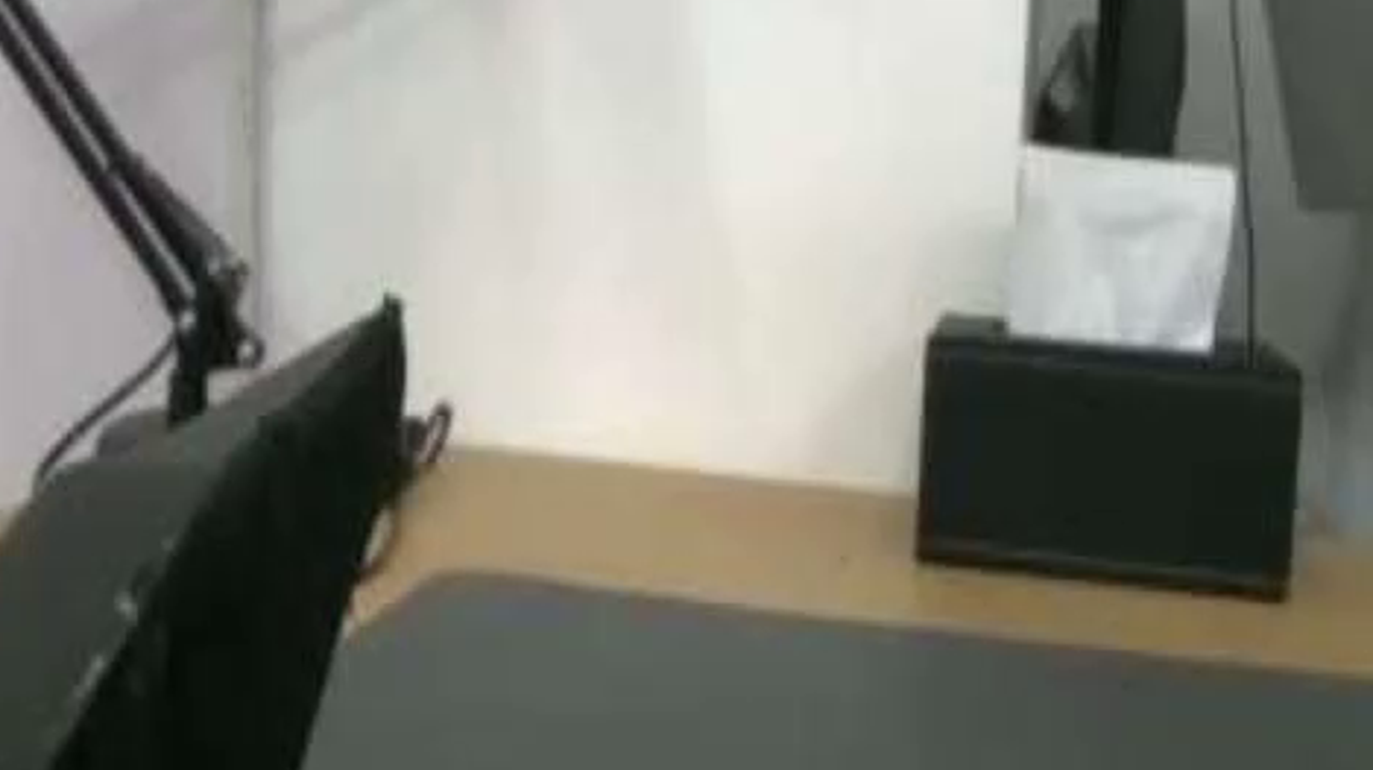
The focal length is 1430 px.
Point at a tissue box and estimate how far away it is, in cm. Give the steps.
Location: (1090, 461)
Edges: (924, 440), (1297, 476)
Apparent size = sqrt((1297 - 924)**2 + (476 - 440)**2) = 375 px
Physical size ~ 19.3 cm
Distance = focal length * physical size / apparent size = 1430 * 19.3 / 375 = 73.6 cm
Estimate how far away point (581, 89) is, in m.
0.93
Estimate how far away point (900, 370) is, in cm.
91.5
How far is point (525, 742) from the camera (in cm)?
50.8
